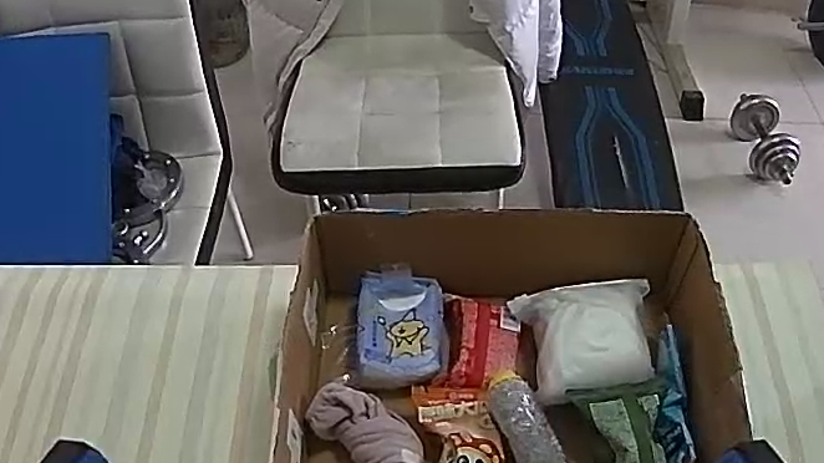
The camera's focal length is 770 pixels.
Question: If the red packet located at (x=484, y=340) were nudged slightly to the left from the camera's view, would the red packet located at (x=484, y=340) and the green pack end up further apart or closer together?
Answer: further apart

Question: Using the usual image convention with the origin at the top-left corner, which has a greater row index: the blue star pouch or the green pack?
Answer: the green pack

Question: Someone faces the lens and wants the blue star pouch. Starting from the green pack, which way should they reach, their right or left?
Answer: right

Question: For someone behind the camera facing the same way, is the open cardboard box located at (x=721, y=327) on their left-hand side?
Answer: no

